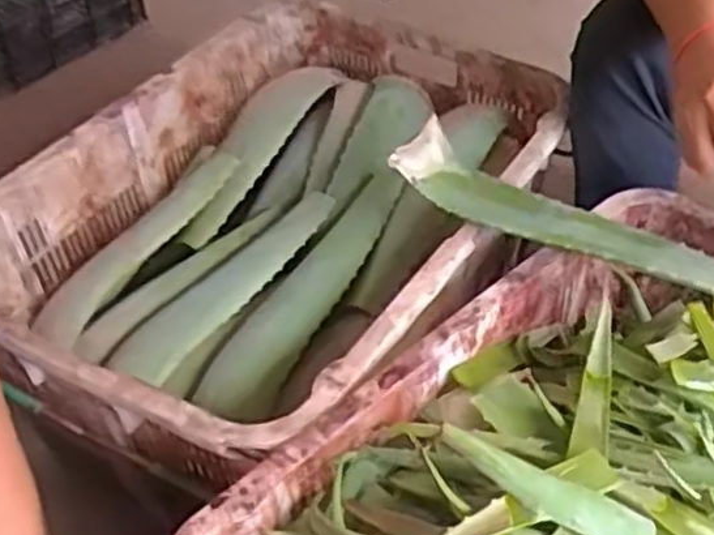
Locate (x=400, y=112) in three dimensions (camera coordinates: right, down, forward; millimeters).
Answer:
(59, -203, 1167)

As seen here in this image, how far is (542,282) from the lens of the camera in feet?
2.878

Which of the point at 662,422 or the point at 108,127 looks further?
the point at 108,127

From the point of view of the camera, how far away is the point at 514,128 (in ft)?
3.737

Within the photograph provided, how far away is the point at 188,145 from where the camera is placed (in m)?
1.214

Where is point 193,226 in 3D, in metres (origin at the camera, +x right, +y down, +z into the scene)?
(-0.196, -0.048, 1.099)

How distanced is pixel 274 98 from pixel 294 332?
1.379 ft

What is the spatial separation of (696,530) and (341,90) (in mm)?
774

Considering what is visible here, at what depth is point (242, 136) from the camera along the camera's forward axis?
118.2 cm

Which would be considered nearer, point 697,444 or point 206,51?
point 697,444

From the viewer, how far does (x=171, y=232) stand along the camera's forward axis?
1086 mm

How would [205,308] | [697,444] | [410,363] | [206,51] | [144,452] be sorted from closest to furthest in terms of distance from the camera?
[697,444] → [410,363] → [144,452] → [205,308] → [206,51]

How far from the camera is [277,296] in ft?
3.251

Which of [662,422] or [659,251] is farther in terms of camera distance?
[659,251]

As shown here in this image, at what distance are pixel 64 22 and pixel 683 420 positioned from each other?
154.3 cm

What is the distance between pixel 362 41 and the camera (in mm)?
1264

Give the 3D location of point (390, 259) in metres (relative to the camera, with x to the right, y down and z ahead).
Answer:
(0.040, -0.009, 1.000)

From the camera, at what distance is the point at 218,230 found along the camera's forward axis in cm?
110.3

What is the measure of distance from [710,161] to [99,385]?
56.7 centimetres

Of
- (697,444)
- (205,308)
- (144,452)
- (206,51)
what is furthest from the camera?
(206,51)

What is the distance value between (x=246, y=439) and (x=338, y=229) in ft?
1.220

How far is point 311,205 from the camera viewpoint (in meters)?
1.085

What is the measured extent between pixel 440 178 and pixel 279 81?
42.0 cm
